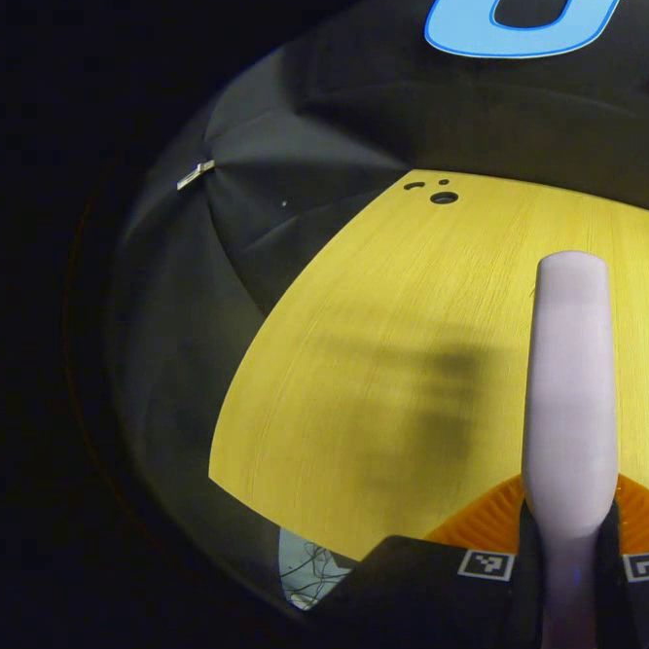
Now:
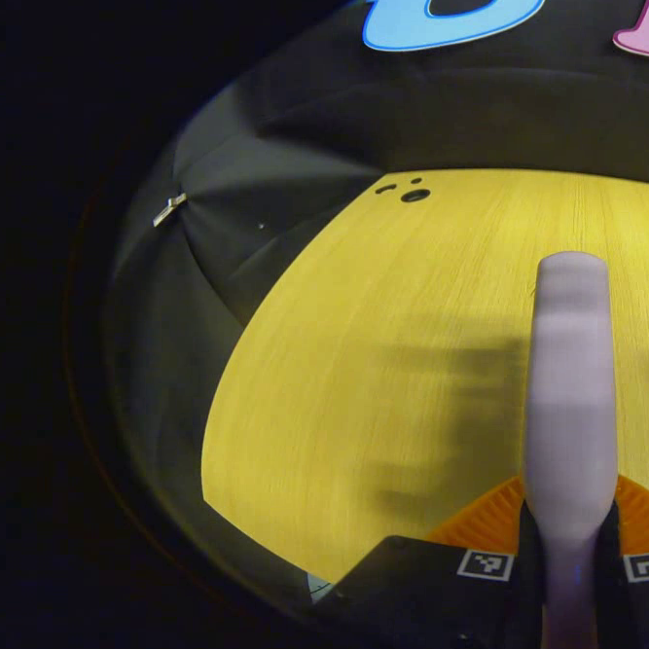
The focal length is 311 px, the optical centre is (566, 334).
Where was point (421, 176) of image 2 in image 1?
[449, 178]
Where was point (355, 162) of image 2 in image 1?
[387, 155]
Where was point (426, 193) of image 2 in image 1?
[454, 196]
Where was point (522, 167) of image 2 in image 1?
[542, 183]
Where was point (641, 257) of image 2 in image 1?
[642, 283]
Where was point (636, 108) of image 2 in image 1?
out of view
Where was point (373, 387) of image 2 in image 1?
[410, 375]
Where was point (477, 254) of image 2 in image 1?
[503, 265]
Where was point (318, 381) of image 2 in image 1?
[353, 366]
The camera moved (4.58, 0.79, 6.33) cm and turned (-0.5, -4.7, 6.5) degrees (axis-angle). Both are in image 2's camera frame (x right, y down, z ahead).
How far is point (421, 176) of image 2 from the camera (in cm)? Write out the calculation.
Match in image 1: (449, 178)
Lens distortion: too large to triangulate
Estimated depth ≈ 53.0 cm
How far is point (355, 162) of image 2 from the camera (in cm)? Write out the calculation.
Match in image 1: (387, 155)
Lens distortion: too large to triangulate
Estimated depth ≈ 46.4 cm
